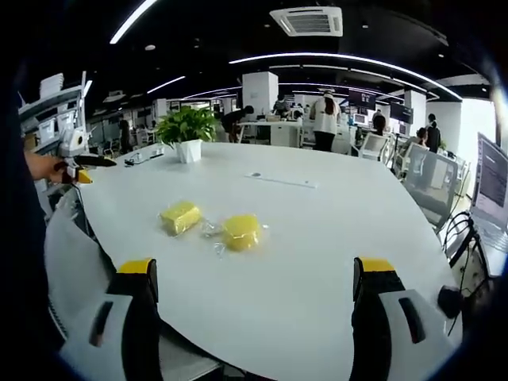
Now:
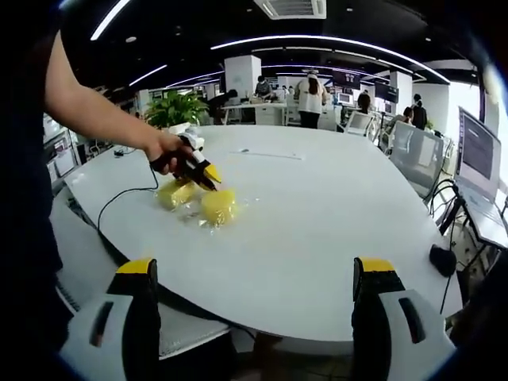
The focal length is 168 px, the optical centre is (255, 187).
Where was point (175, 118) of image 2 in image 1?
[187, 134]
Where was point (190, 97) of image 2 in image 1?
[205, 112]
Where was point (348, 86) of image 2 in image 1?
[363, 106]
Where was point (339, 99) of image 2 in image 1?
[354, 120]
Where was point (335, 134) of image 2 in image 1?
[349, 158]
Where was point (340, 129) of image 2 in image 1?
[354, 151]
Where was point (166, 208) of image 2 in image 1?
[169, 233]
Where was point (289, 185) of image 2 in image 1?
[300, 218]
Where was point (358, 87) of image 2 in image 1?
[373, 107]
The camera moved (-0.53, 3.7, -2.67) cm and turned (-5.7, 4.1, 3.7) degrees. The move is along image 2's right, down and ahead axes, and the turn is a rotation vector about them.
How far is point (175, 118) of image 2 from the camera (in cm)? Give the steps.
Match in image 1: (187, 134)
Lens distortion: too large to triangulate
Estimated depth: about 76.9 cm
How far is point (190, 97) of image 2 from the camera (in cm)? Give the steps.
Match in image 1: (205, 112)
Lens distortion: too large to triangulate
Estimated depth: about 78.3 cm
